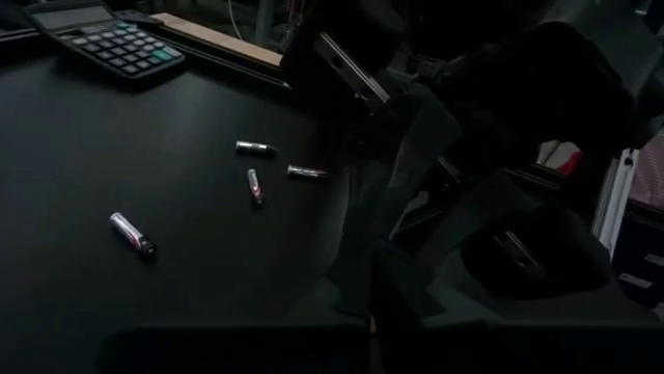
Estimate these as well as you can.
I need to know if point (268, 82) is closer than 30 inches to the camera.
yep
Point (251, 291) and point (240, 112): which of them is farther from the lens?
point (240, 112)
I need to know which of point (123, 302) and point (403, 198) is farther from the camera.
point (123, 302)
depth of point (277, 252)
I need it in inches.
10.9 inches
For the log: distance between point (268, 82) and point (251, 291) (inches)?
13.5 inches
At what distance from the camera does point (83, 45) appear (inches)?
15.9 inches
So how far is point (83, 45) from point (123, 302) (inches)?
14.1 inches
